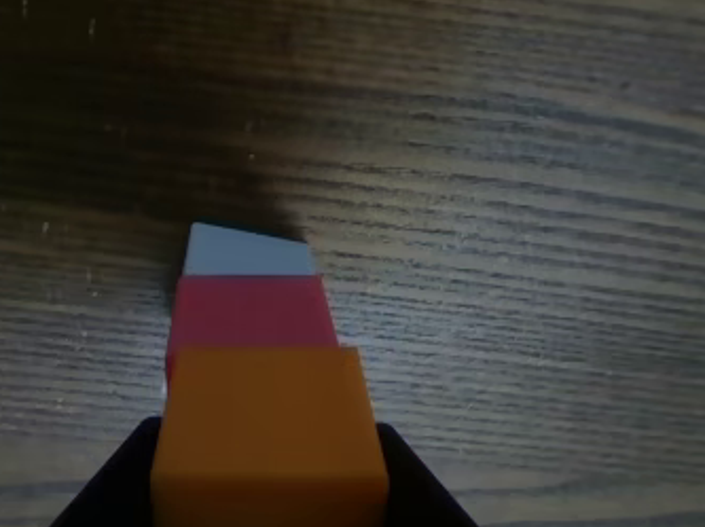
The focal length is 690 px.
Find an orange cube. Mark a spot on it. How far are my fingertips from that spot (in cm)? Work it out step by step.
Where the fingertips would meet: pixel (259, 463), depth ~ 9.6 cm
Orange cube: pixel (269, 468), depth ~ 7.7 cm
Forward = object depth - fingertip depth = 7.7 - 9.6 = -1.9 cm
Right of the fingertips ~ 0.1 cm
Down from the fingertips ~ -0.7 cm
Distance = sqrt(forward**2 + right**2 + down**2) = sqrt((-1.9)**2 + 0.1**2 + (-0.7)**2) = 2.0 cm
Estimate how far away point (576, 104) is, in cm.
14.1
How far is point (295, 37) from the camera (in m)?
0.14
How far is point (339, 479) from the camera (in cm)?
7.6
